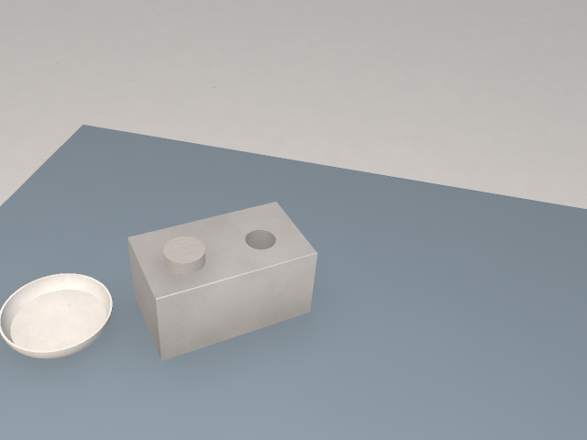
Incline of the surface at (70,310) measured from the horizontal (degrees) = 0
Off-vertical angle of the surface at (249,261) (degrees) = 90
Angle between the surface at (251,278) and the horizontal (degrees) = 90
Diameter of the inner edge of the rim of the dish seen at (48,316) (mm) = 63
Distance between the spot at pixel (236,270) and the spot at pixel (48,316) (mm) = 127
